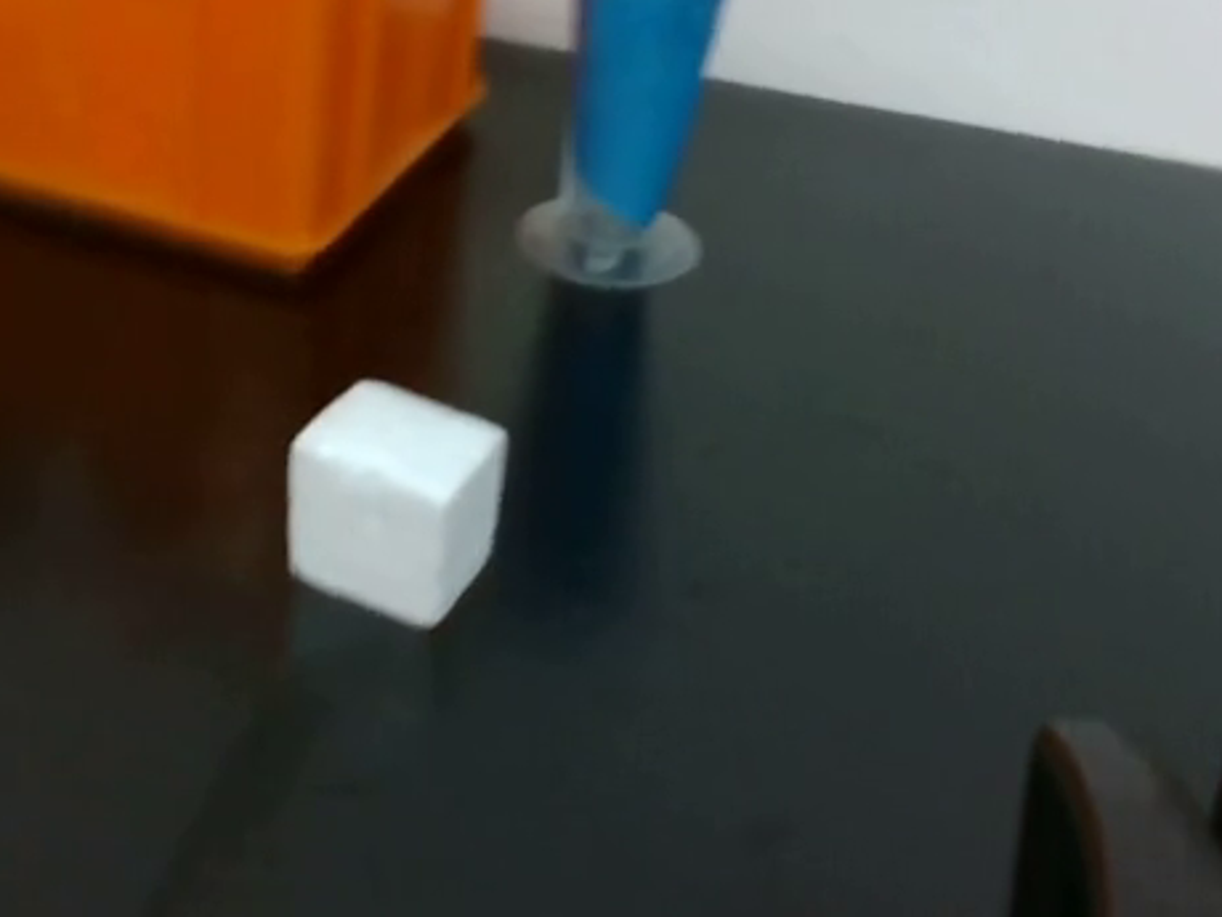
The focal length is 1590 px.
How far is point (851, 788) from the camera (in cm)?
29.4
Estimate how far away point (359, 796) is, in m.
0.280
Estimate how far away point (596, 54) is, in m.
0.417
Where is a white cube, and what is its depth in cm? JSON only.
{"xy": [399, 503], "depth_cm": 30.6}
